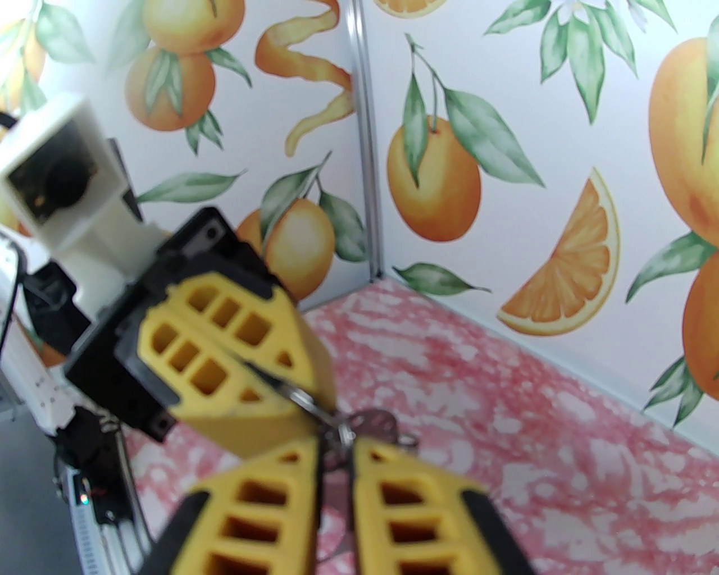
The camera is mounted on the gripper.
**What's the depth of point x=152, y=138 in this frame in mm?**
around 617mm

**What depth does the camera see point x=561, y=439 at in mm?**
around 437mm

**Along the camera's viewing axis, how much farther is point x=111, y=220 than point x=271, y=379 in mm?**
around 71mm

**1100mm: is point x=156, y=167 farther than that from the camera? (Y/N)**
N

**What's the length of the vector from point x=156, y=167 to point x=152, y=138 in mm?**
around 57mm

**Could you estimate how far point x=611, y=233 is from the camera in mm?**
around 450mm

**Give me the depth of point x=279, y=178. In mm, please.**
around 797mm

